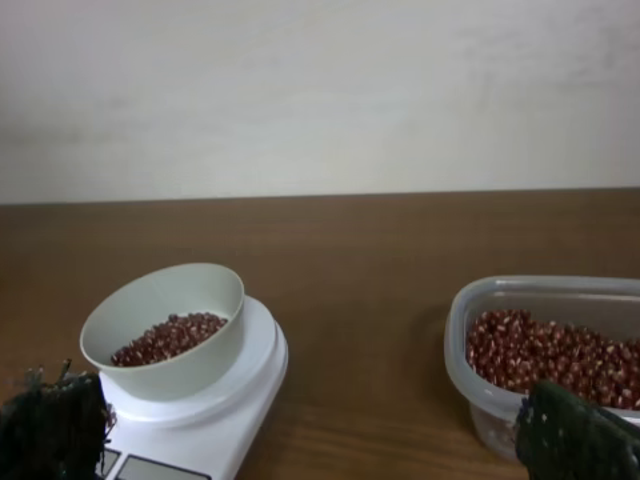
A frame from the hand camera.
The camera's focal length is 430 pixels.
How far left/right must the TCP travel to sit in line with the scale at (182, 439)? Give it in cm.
left by 9.4 cm
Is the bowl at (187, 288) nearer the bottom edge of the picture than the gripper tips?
no
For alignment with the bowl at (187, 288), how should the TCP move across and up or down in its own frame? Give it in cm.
left by 11.5 cm; down by 12.2 cm
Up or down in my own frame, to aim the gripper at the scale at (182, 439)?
down
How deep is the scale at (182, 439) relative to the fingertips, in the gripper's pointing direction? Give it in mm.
138 mm
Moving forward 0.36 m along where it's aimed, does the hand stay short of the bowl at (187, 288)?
no
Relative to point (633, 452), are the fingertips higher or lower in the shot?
higher
